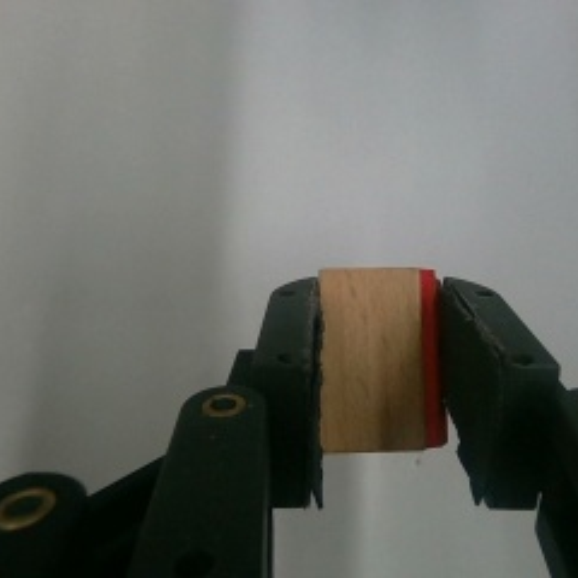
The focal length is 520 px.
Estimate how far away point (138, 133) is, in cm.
17.5
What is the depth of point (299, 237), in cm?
16.6
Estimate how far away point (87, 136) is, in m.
0.174
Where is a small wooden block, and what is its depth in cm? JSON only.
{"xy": [374, 388], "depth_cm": 8.5}
